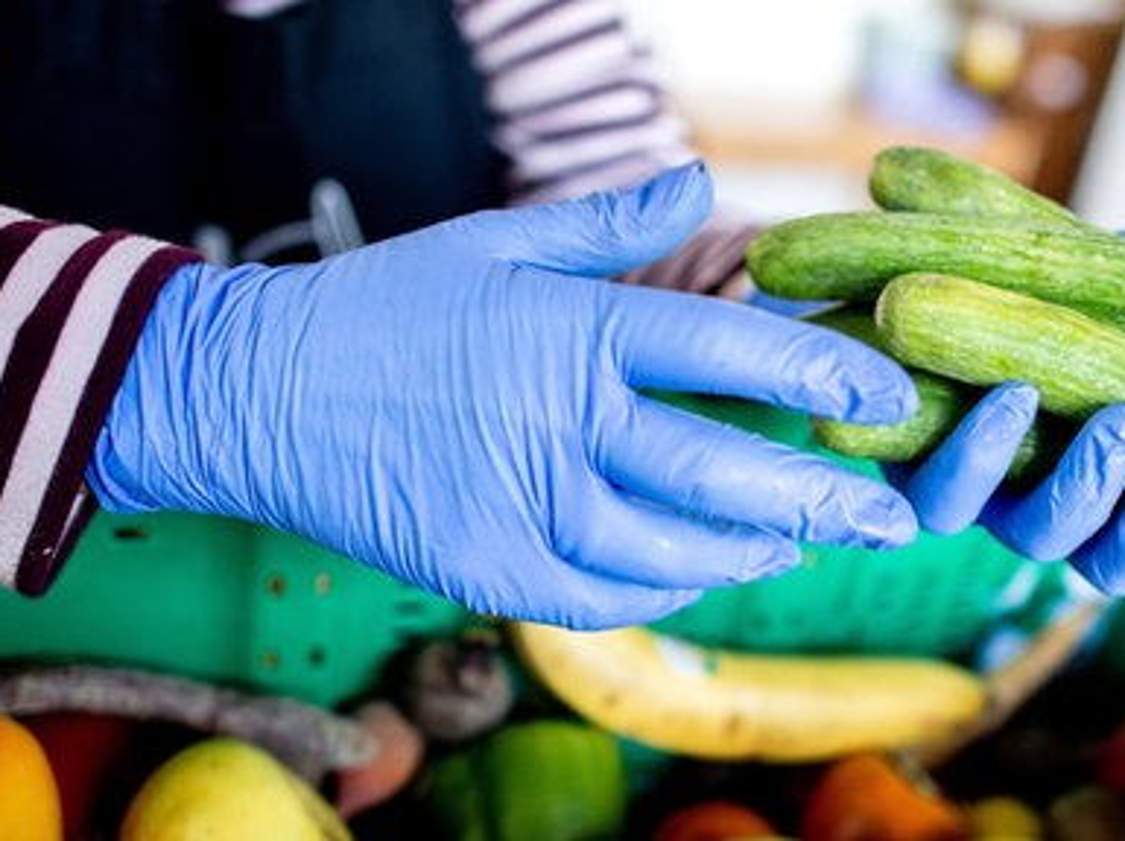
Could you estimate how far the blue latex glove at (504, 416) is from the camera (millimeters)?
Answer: Along the camera's viewing axis, the blue latex glove at (504, 416) is 335 millimeters out.
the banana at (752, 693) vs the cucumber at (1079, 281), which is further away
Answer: Of the pair the banana at (752, 693) and the cucumber at (1079, 281), the one farther out is the banana.
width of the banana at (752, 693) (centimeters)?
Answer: A gripper closing on the banana at (752, 693) needs an opening of about 3.3 centimeters.
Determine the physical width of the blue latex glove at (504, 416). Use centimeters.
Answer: The span of the blue latex glove at (504, 416) from edge to edge is 9.8 centimeters.
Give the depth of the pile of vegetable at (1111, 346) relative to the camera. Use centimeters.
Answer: The pile of vegetable at (1111, 346) sits 35.7 centimeters from the camera.
